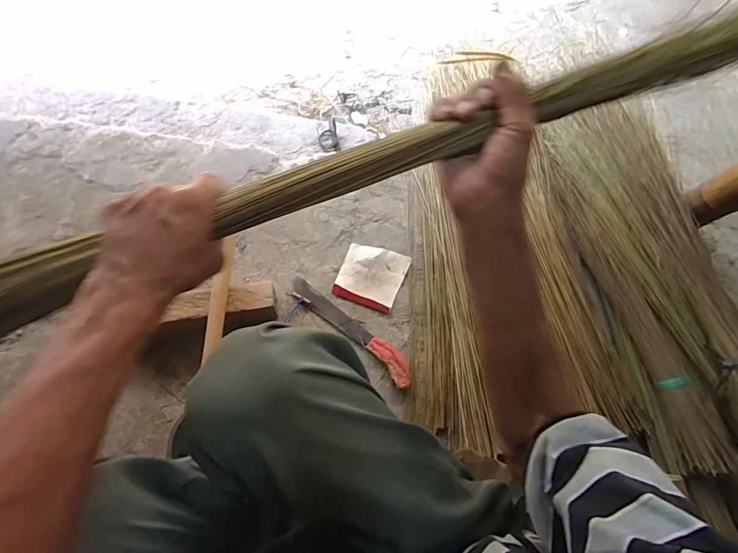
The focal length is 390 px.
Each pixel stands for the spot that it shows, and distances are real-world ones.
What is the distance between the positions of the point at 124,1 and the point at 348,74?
3.807ft

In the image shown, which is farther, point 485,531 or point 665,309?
point 665,309

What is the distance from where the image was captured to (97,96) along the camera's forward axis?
1.17 m

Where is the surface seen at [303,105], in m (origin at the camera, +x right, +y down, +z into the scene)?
(-0.225, -0.588, 1.356)

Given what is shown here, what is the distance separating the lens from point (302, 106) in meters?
1.35

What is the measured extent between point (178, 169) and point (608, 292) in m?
0.97

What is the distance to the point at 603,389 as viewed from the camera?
719 millimetres

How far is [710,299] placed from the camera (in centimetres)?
74.2

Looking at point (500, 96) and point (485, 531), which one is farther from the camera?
point (485, 531)

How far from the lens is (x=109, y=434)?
70.1 cm

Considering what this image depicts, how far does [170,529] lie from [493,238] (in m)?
0.36

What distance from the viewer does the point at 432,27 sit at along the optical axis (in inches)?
61.73

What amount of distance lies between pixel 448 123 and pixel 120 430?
0.75 m

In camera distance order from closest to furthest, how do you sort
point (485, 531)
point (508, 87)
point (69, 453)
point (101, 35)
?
point (69, 453) < point (508, 87) < point (485, 531) < point (101, 35)

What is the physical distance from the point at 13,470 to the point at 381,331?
24.66 inches

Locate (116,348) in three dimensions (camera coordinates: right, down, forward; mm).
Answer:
(-179, 51, 279)

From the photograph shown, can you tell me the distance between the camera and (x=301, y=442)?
0.966 feet

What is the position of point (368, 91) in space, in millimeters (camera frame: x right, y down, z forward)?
(-3, -671, 1431)

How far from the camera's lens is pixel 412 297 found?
0.84m

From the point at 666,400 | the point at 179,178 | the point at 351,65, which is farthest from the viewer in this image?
the point at 351,65

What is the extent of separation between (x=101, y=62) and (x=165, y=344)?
140.6cm

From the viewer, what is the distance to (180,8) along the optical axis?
5.715 ft

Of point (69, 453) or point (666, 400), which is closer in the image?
point (69, 453)
